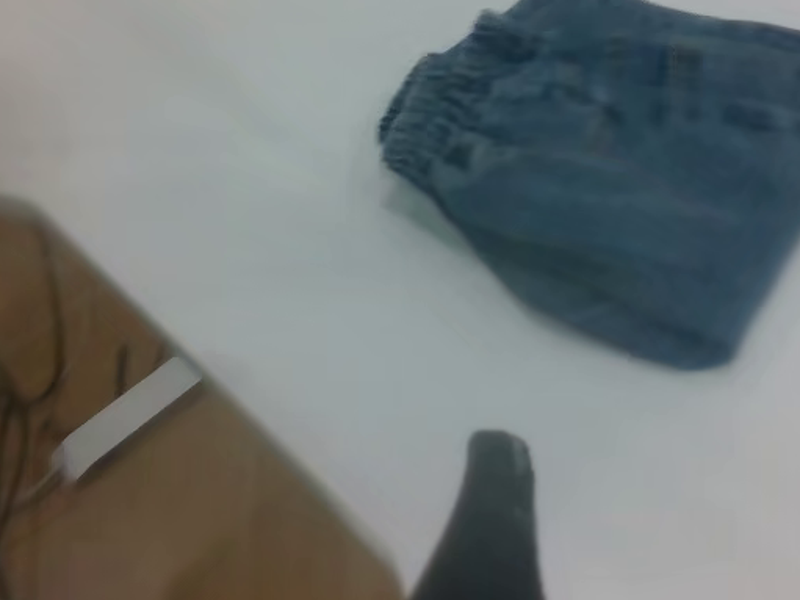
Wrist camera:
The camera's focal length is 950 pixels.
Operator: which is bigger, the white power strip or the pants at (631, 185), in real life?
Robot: pants
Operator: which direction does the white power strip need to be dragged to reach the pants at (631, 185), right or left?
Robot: right
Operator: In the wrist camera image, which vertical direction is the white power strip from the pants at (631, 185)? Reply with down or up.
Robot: down
